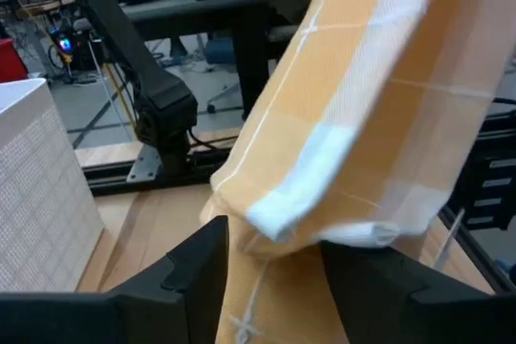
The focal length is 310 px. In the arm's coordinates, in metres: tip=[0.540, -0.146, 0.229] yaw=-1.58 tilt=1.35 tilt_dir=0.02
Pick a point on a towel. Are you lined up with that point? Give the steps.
Towel: pixel (268, 277)
Where the gripper would land, going straight down: (275, 228)
Gap right in the picture ≈ -0.004 m
Gap up in the picture ≈ -0.010 m
Picture right, in the arm's axes = (cos(yaw), sin(yaw)) = (cos(-1.58), sin(-1.58)) = (-0.009, -1.000)
Picture up, in the arm's axes = (-sin(yaw), cos(yaw)) = (1.000, -0.009)
Move = gap right * picture right + gap up * picture up = -0.004 * (-0.009, -1.000) + (-0.010) * (1.000, -0.009) = (-0.010, 0.004) m
New position = tip + move = (0.540, -0.146) + (-0.010, 0.004) = (0.530, -0.142) m
Length of the move = sqrt((-0.010)^2 + 0.004^2) = 0.011 m
Lined up (within 0.02 m)? 0.011 < 0.02, so yes
